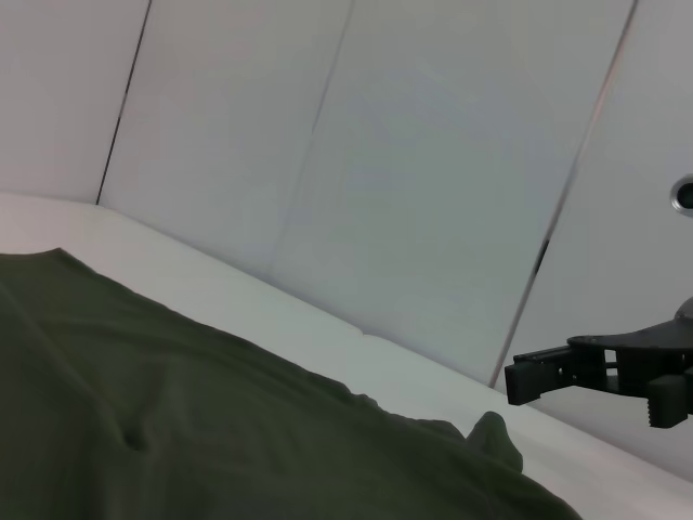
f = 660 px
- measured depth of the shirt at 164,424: 17.6 inches
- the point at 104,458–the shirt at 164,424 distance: 3.0 inches
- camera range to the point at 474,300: 35.0 inches
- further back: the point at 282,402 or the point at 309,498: the point at 282,402
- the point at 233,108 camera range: 42.6 inches
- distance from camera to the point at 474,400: 31.0 inches
